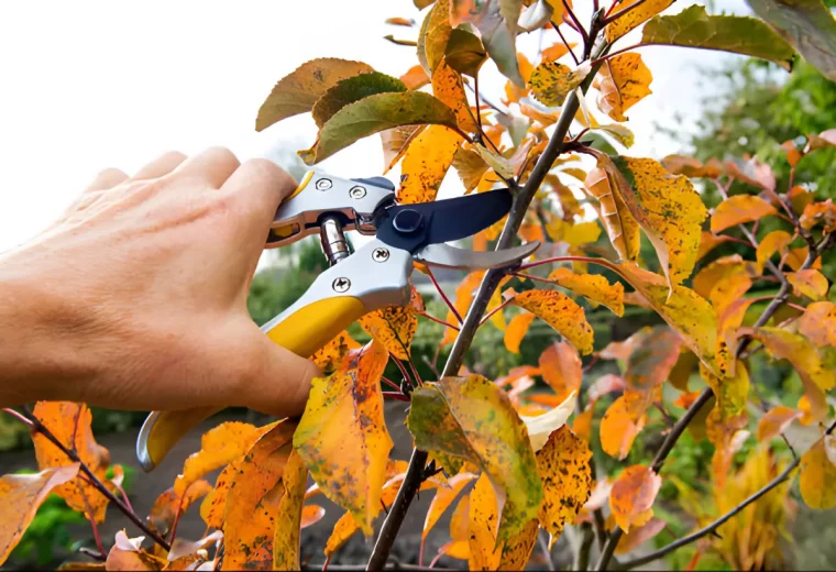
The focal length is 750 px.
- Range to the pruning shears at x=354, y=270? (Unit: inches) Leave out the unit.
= 14.0
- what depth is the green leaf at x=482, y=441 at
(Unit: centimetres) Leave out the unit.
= 28.8
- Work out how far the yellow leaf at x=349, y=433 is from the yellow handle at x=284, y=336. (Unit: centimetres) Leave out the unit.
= 6.7
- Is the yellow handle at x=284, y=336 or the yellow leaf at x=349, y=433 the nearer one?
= yellow leaf
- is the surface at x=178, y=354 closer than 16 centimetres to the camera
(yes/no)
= No
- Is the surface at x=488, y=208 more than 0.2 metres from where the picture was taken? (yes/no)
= Yes
